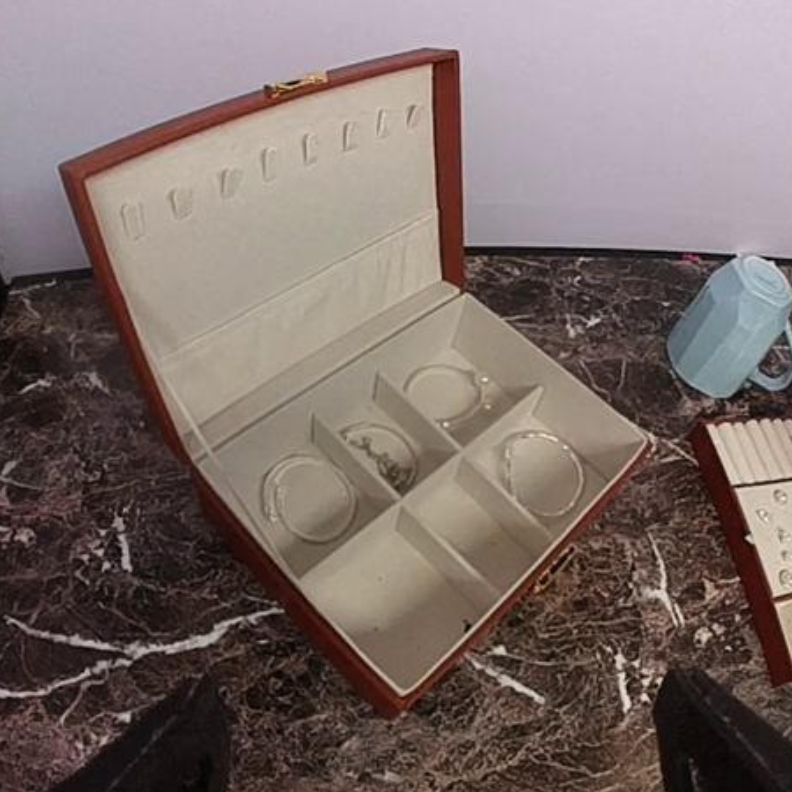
Where, right or left, would the pale blue mug be in a top-bottom flipped copy of the picture?
=> right
Which way, left or right, would I slide the gripper in a photo edit to move it toward the pale blue mug?
=> right
